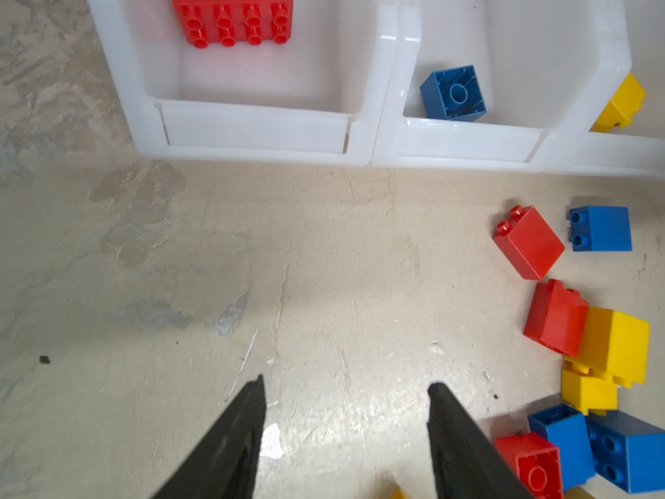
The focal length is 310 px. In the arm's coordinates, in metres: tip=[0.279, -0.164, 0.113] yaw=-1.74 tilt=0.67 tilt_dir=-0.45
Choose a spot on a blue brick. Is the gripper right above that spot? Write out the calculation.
Blue brick: at (559, 424)
Going straight down, the gripper lands at: (309, 342)
Offset right in the image ≈ 0.165 m
Offset up in the image ≈ -0.054 m
Image right, in the arm's axes = (cos(yaw), sin(yaw)) = (cos(-1.74), sin(-1.74)) = (-0.168, -0.986)
Image up, in the arm's axes = (-sin(yaw), cos(yaw)) = (0.986, -0.168)
Move = offset right × image right + offset up × image up = 0.165 × (-0.168, -0.986) + (-0.054) × (0.986, -0.168) = (-0.081, -0.154) m
Target = tip + move = (0.279, -0.164) + (-0.081, -0.154) = (0.198, -0.318) m
Length of the move = √((-0.081)² + (-0.154)²) = 0.174 m
Lined up (within 0.02 m)? 0.174 ≥ 0.02, so no
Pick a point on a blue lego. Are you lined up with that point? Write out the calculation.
Blue lego: at (451, 92)
Going straight down, the gripper lands at: (309, 342)
Offset right in the image ≈ 0.088 m
Offset up in the image ≈ 0.150 m
Image right, in the arm's axes = (cos(yaw), sin(yaw)) = (cos(-1.74), sin(-1.74)) = (-0.168, -0.986)
Image up, in the arm's axes = (-sin(yaw), cos(yaw)) = (0.986, -0.168)
Move = offset right × image right + offset up × image up = 0.088 × (-0.168, -0.986) + 0.150 × (0.986, -0.168) = (0.133, -0.112) m
Target = tip + move = (0.279, -0.164) + (0.133, -0.112) = (0.412, -0.276) m
Length of the move = √(0.133² + (-0.112)²) = 0.174 m
Lined up (within 0.02 m)? 0.174 ≥ 0.02, so no
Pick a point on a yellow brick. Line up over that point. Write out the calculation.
Yellow brick: at (615, 340)
Going straight down, the gripper lands at: (309, 342)
Offset right in the image ≈ 0.198 m
Offset up in the image ≈ -0.002 m
Image right, in the arm's axes = (cos(yaw), sin(yaw)) = (cos(-1.74), sin(-1.74)) = (-0.168, -0.986)
Image up, in the arm's axes = (-sin(yaw), cos(yaw)) = (0.986, -0.168)
Move = offset right × image right + offset up × image up = 0.198 × (-0.168, -0.986) + (-0.002) × (0.986, -0.168) = (-0.035, -0.195) m
Target = tip + move = (0.279, -0.164) + (-0.035, -0.195) = (0.244, -0.359) m
Length of the move = √((-0.035)² + (-0.195)²) = 0.198 m
Lined up to begin with (within 0.02 m)? 0.198 ≥ 0.02, so no
